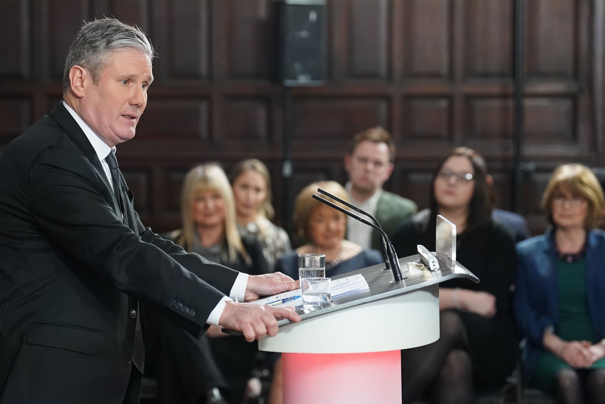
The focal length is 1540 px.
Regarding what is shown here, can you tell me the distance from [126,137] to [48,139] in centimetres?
32

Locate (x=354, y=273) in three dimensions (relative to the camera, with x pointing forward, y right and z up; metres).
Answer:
(4.41, 0.15, -0.21)

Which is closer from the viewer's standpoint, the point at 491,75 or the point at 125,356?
the point at 125,356

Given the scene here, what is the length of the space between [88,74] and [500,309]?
3611 mm

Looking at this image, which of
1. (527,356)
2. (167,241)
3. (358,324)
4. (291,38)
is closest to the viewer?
(358,324)

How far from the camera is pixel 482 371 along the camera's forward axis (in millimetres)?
6575

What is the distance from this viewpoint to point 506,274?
7.02 metres

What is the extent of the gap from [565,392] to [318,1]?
203 inches

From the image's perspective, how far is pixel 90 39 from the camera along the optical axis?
3731 millimetres

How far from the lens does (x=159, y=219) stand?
450 inches

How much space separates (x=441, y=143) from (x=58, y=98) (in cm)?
288

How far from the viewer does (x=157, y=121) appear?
11.5m

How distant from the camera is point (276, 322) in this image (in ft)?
11.1

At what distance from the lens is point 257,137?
11.6 meters

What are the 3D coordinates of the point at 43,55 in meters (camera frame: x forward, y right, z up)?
(11.44, -1.93, 1.09)

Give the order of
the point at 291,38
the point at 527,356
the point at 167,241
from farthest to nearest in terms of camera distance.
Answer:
the point at 291,38 → the point at 527,356 → the point at 167,241

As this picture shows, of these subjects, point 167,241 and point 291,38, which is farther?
point 291,38

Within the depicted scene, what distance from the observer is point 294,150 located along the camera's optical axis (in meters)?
11.5

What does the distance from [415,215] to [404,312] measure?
425 cm

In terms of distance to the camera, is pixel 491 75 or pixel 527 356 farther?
pixel 491 75

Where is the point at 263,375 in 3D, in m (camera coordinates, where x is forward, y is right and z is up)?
(7.16, -0.18, -0.81)

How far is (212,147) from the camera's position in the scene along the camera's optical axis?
37.8ft

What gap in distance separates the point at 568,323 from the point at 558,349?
26 centimetres
